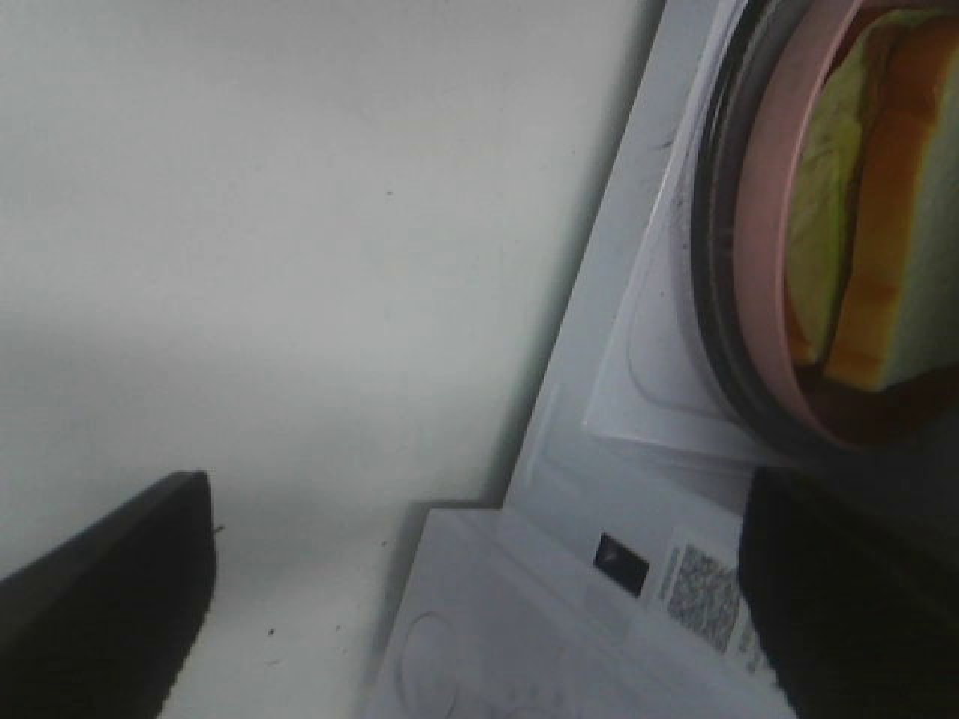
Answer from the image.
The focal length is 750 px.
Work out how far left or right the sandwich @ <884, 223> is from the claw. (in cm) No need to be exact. Roughly 15 cm right.
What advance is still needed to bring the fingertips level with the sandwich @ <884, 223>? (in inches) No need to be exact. Still 7 in.
